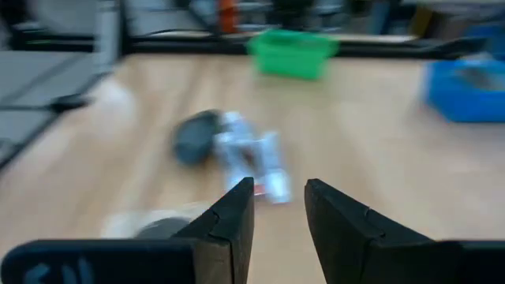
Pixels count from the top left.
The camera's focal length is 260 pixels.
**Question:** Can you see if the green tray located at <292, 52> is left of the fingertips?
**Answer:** no

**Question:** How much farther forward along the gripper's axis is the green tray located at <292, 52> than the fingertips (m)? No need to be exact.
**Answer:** That'd be 0.40 m.

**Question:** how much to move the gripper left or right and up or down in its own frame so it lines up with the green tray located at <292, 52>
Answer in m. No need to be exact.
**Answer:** It's 0.06 m to the right and 0.05 m up in the gripper's frame.

